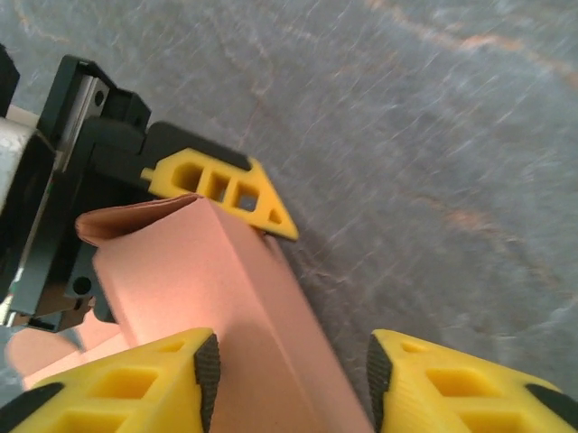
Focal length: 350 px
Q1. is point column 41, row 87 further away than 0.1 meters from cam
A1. Yes.

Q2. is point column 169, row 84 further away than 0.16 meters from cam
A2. Yes.

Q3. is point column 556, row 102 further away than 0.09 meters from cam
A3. Yes.

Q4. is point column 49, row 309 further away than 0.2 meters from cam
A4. No.

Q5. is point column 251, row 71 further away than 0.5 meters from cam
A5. No.

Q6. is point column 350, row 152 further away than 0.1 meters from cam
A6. Yes.

